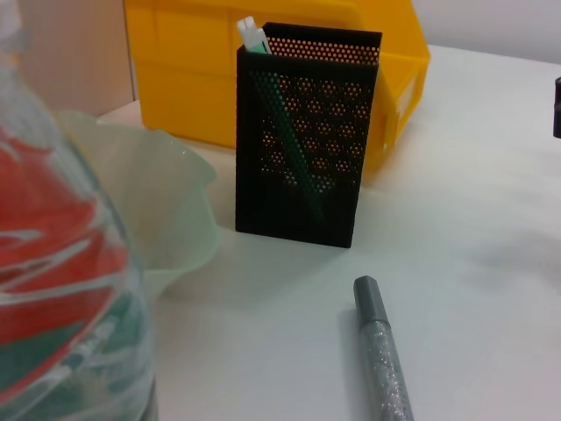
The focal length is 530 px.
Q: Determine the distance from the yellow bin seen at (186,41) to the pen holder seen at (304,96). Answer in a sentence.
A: Going straight from the yellow bin seen at (186,41) to the pen holder seen at (304,96) covers 15.2cm.
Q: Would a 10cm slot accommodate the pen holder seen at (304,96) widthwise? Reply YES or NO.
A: YES
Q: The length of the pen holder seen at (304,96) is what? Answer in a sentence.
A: Judging from the image, the pen holder seen at (304,96) is about 12.9cm long.
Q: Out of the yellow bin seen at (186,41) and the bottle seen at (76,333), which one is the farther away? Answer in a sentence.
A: Comparing how far the yellow bin seen at (186,41) and the bottle seen at (76,333) are from the camera, the farther is the yellow bin.
